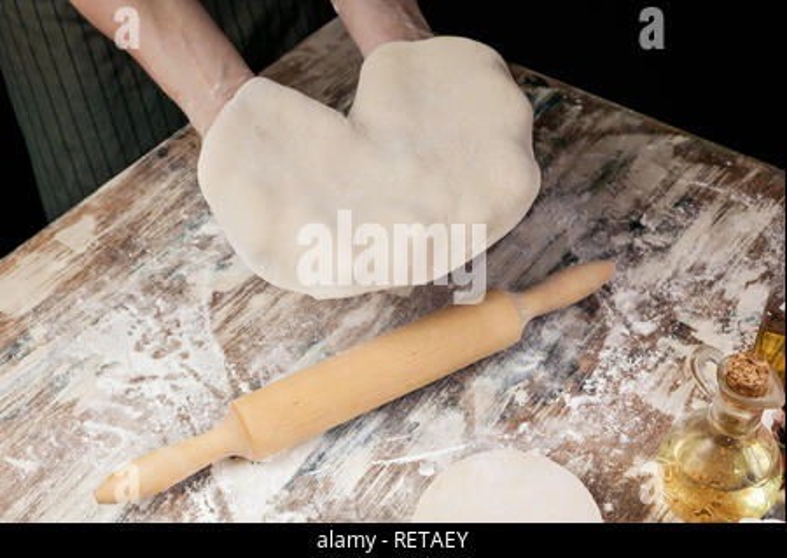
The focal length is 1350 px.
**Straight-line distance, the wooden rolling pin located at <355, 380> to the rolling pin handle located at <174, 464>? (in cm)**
About 14.9 cm.

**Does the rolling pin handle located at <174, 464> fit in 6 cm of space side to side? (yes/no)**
Yes.

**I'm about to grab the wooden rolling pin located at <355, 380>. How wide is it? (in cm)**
About 4.8 cm.

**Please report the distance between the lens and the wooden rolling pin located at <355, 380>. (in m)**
About 1.024 m.

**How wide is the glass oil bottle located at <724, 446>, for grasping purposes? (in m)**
About 0.084 m.

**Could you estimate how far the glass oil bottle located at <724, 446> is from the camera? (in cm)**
About 98.1 cm.

